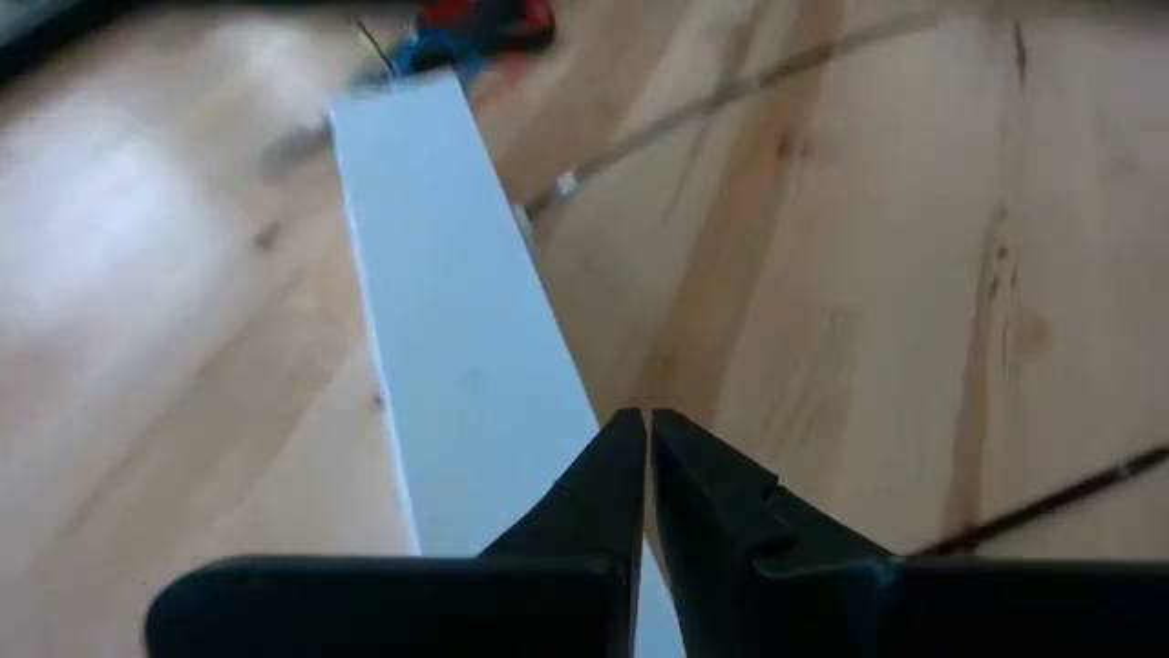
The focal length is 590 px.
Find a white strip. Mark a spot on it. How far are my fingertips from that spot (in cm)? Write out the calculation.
Where the fingertips would meet: pixel (643, 437), depth ≈ 11.0 cm
White strip: pixel (494, 421), depth ≈ 14.2 cm
Ahead = object depth - fingertip depth = 14.2 - 11.0 = 3.2 cm
Right of the fingertips ≈ -3.3 cm
Down from the fingertips ≈ 0.2 cm
Straight-line distance = √(ahead² + right² + down²) = √(3.2² + (-3.3)² + 0.2²) = 4.6 cm
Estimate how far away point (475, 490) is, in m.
0.133
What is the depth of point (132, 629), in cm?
17.6
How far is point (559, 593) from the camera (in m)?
0.034
